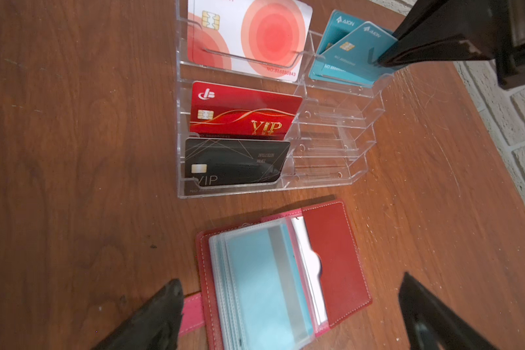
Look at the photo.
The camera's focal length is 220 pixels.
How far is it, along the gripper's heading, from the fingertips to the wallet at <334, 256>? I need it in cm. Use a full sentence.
Projected onto the approach axis, the distance from the fingertips to the wallet at <334, 256> comes to 9.8 cm.
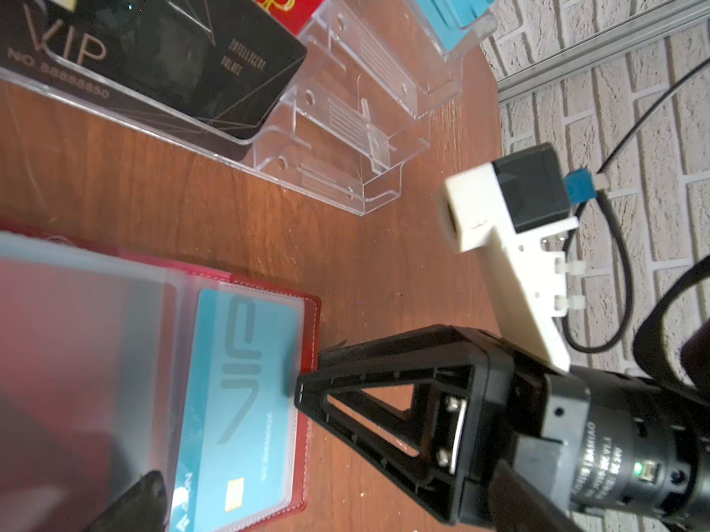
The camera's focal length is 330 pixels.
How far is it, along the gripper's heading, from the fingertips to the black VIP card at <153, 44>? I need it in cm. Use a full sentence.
Projected onto the approach axis, the distance from the fingertips to the black VIP card at <153, 44> comes to 6.6 cm.
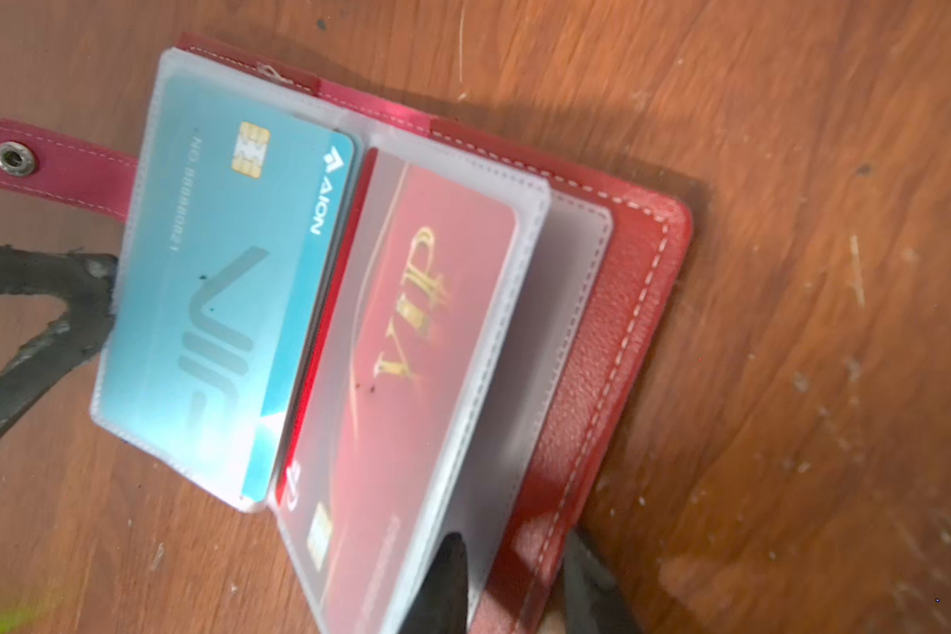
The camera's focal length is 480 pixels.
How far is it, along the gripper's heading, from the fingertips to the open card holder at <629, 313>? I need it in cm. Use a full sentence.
Projected onto the approach axis, the distance from the fingertips to the open card holder at <629, 313> comes to 1.2 cm.
